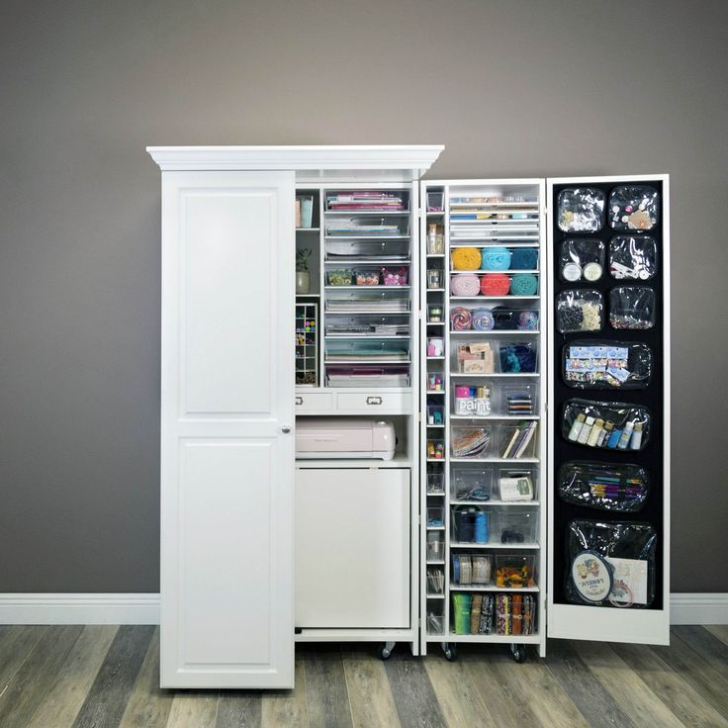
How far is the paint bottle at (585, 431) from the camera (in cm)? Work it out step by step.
Edges: (589, 415), (580, 444)
Real span ≈ 13.4 cm
Apparent span = √((589 − 580)² + (444 − 415)²) = 30 px
Focal length ≈ 610 px
Depth = focal length × real span / apparent span = 610 × 13.4 / 30 = 272.5 cm
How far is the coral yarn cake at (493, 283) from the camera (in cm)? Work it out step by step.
Edges: (480, 284), (510, 284)
Real span ≈ 13.3 cm
Apparent span = 510 − 480 = 30 px
Depth = focal length × real span / apparent span = 610 × 13.3 / 30 = 270.4 cm
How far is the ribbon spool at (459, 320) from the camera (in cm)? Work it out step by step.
Edges: (461, 306), (461, 331)
Real span ≈ 11.1 cm
Apparent span = 331 − 306 = 25 px
Depth = focal length × real span / apparent span = 610 × 11.1 / 25 = 270.8 cm
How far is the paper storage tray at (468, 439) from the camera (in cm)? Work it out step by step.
Edges: (450, 441), (490, 441)
Real span ≈ 18.2 cm
Apparent span = 490 − 450 = 40 px
Depth = focal length × real span / apparent span = 610 × 18.2 / 40 = 277.6 cm
